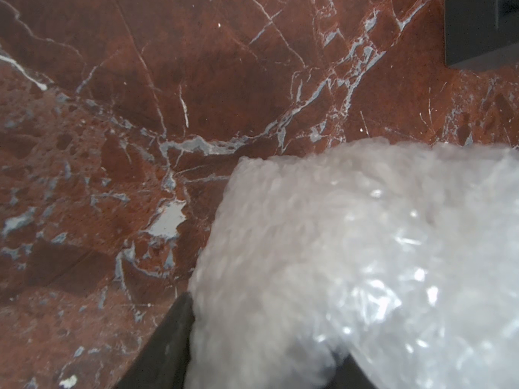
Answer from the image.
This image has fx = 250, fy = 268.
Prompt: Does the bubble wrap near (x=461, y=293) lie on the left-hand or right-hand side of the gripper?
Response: right

